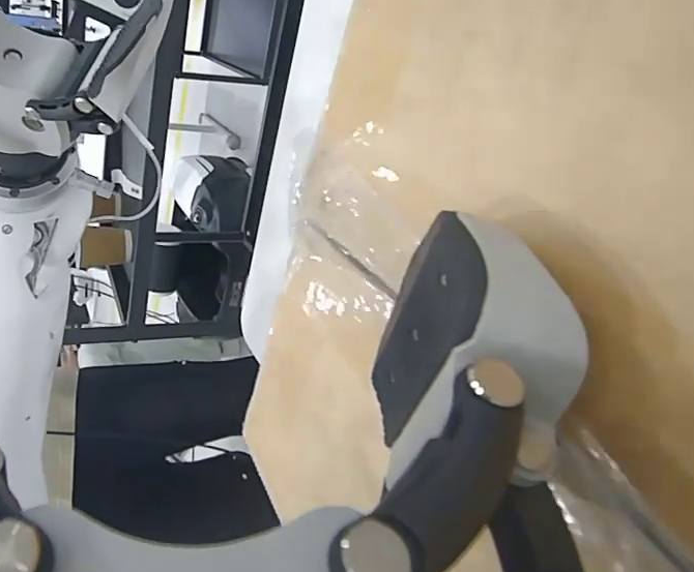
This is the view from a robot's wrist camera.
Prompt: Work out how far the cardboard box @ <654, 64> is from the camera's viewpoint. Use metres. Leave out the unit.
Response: 0.09

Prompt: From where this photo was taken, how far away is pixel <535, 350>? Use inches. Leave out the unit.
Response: 4

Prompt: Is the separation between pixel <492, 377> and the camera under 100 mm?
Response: Yep.

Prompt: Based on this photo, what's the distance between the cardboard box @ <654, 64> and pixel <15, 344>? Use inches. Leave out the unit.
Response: 14

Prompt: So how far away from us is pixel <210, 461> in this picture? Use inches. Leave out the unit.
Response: 35

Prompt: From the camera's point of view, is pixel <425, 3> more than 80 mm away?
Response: Yep.

